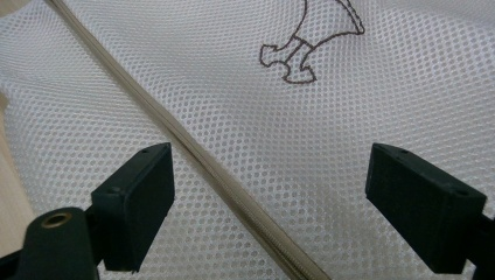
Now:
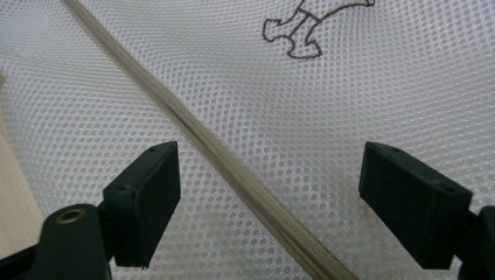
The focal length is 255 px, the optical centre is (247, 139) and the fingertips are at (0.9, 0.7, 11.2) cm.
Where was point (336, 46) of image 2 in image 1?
[329, 72]
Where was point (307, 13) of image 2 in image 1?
[302, 40]
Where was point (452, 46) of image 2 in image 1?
[436, 74]
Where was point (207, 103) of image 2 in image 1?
[207, 127]
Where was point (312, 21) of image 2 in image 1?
[306, 48]
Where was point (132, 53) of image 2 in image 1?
[134, 76]
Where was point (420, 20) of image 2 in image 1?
[407, 49]
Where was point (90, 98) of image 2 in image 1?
[93, 121]
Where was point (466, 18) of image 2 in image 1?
[448, 48]
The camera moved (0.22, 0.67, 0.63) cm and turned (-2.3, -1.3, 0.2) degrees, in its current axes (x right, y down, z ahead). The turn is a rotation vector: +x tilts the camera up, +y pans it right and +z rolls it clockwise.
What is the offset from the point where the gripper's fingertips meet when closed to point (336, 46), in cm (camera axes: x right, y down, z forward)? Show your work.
In image 1: (329, 72)
Lens distortion: small, but there's too little parallax to triangulate reliably
Depth by eye ≈ 15.6 cm
Right of the camera = (x − centre x) × depth / focal length = (336 − 247) × 15.6 / 255 = 5.4 cm
Down from the camera = (y − centre y) × depth / focal length = (46 − 139) × 15.6 / 255 = -5.7 cm
From the fingertips = (right, down, depth) − fingertips = (5.4, -5.7, 15.6) − (0.9, 0.7, 11.2) = (4.5, -6.4, 4.4) cm
Would closing now pinch that exact spot? no
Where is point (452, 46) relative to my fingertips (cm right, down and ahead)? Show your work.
In image 1: (436, 74)
Lens distortion: small, but there's too little parallax to triangulate reliably
Depth by eye ≈ 14.5 cm
Right of the camera ≈ 11.8 cm
Down from the camera ≈ -5.4 cm
From the fingertips = (right, down, depth) − fingertips = (11.8, -5.4, 14.5) − (0.9, 0.7, 11.2) = (10.9, -6.1, 3.3) cm
Would closing now pinch that exact spot? no
